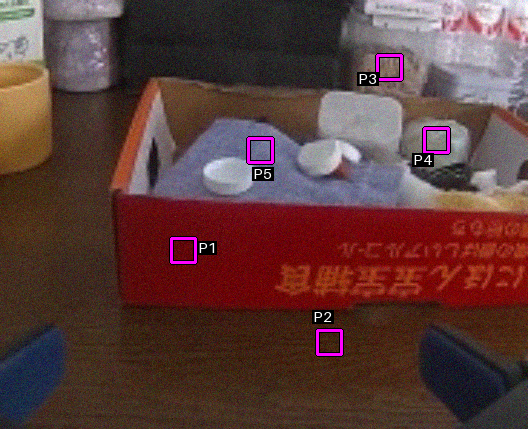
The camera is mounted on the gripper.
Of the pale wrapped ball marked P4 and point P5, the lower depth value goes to point P5.
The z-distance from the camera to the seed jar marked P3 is 670 mm.
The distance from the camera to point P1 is 289 mm.
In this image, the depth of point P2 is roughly 298 mm.
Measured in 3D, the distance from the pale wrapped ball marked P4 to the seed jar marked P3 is 239 mm.
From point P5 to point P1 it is 105 mm.
